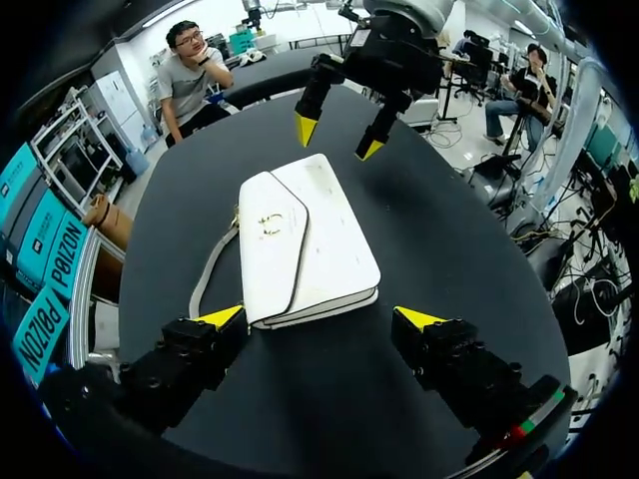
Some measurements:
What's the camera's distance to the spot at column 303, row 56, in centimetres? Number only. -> 107.0
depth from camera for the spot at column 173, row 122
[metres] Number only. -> 0.922
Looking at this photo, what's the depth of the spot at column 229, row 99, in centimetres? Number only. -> 82.3
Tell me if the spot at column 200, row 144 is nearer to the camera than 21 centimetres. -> Nope.
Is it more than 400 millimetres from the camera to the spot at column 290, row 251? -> Nope.
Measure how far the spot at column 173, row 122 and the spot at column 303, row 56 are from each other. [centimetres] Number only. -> 97.3
